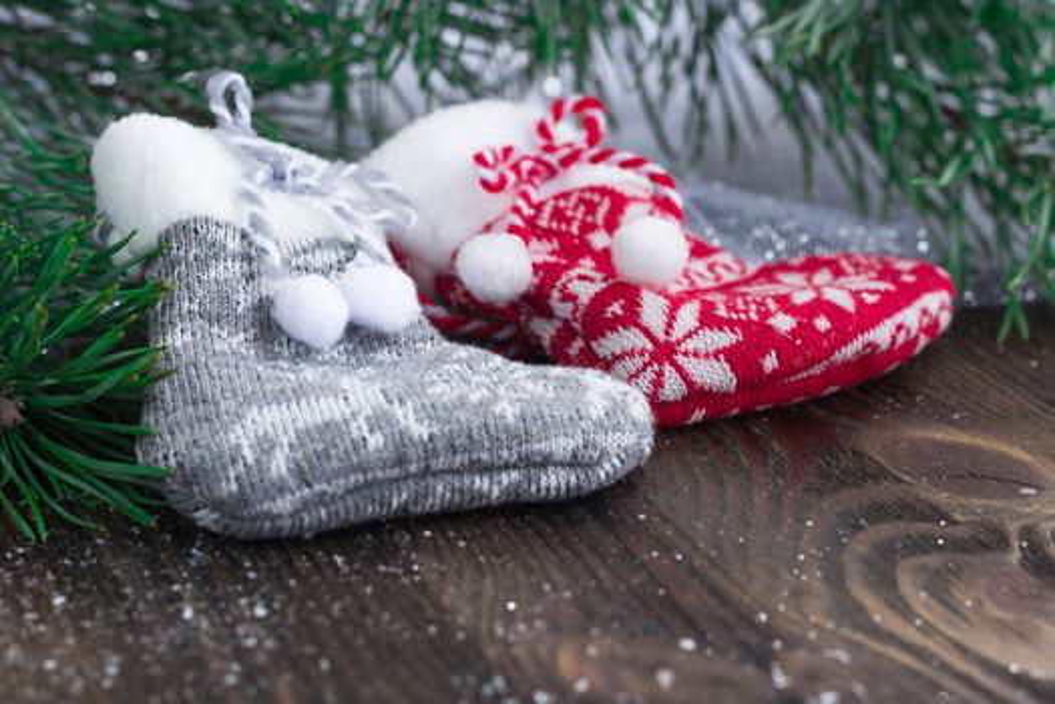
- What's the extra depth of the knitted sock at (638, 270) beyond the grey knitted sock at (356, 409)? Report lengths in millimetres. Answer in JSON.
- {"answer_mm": 54}
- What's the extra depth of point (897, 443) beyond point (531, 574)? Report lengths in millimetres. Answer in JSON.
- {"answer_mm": 54}
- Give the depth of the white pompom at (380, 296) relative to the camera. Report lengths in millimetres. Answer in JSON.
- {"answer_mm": 380}
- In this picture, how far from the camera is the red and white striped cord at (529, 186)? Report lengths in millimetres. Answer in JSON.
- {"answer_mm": 431}
